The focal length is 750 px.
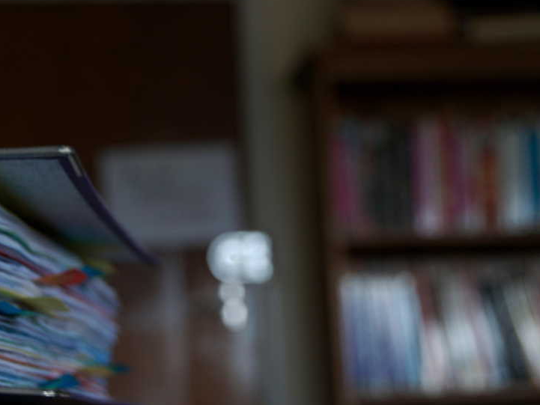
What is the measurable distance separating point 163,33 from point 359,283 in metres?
0.93

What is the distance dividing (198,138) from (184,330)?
0.54 meters

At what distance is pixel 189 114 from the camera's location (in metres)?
2.16

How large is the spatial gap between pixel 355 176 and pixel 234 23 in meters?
0.63

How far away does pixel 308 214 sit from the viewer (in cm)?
216

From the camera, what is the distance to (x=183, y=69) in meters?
2.18

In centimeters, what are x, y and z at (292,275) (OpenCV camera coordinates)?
(6, 20, 213)

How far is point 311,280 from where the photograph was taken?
83.8 inches

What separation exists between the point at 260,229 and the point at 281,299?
0.68 ft

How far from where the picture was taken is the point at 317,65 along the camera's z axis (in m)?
1.88

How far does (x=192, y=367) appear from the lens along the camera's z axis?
2066mm

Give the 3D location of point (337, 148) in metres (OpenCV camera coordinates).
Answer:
(0.17, -0.14, 1.92)

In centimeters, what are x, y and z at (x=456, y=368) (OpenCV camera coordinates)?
(46, 41, 187)

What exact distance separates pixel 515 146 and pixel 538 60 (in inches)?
8.9

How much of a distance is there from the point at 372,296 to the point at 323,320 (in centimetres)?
20

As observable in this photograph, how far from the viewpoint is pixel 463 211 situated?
1931 millimetres

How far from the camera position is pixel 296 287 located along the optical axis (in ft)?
6.96

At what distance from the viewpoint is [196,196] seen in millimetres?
2138
